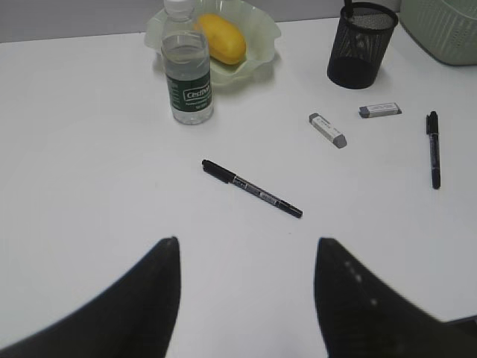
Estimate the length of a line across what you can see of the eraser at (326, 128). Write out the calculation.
Physical span ≈ 6.6 cm
Edge pixels: (311, 115), (345, 146)
Span in the image = √((345 − 311)² + (146 − 115)²) = 46 px
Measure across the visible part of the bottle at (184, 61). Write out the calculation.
Physical span ≈ 5.6 cm
Edge pixels: (163, 64), (209, 59)
Span in the image = √((209 − 163)² + (64 − 59)²) = 46 px
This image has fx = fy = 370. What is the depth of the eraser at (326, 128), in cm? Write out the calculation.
Distance from the camera = focal length × physical span / span in the image = 370 × 6.6 / 46 = 53.1 cm
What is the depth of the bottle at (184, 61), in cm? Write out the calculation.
Distance from the camera = focal length × physical span / span in the image = 370 × 5.6 / 46 = 45.0 cm
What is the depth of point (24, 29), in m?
0.630
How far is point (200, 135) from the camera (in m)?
0.504
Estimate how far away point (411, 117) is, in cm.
53.7
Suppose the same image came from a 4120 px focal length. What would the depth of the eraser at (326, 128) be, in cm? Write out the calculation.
Distance from the camera = focal length × physical span / span in the image = 4120 × 6.6 / 46 = 591.1 cm
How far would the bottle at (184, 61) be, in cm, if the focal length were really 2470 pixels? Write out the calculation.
Distance from the camera = focal length × physical span / span in the image = 2470 × 5.6 / 46 = 300.7 cm
